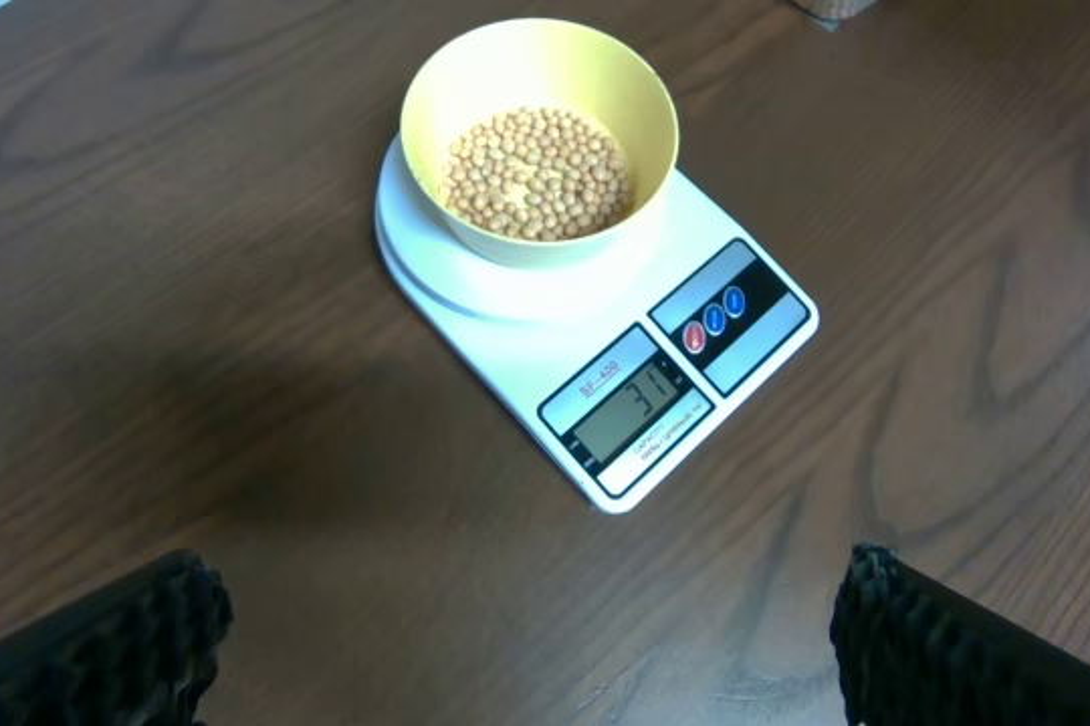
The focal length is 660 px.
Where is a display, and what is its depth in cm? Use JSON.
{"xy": [640, 400], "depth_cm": 30.5}
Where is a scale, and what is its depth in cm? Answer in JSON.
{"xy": [622, 345], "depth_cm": 31.1}
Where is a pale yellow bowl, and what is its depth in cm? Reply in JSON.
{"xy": [533, 61], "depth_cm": 31.2}
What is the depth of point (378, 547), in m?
0.29
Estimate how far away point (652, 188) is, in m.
0.29
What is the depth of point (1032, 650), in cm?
6.6
